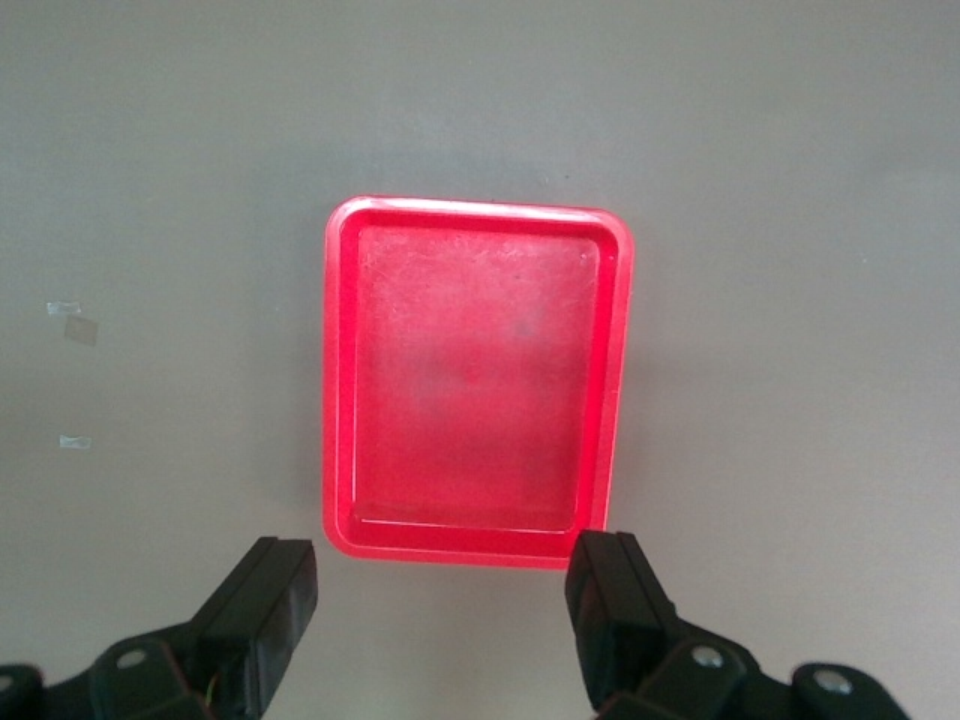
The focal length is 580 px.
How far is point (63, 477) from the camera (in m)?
0.57
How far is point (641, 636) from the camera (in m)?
0.15
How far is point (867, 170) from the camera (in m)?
0.51
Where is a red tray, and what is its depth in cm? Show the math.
Position in the image: (474, 315)
Edge pixels: (460, 561), (481, 202)
Size in the image = sqrt((481 - 460)^2 + (561 - 202)^2) = 360 px
Physical size ≈ 32.9 cm
Depth = focal length * physical size / size in the image = 580 * 32.9 / 360 = 53.0 cm
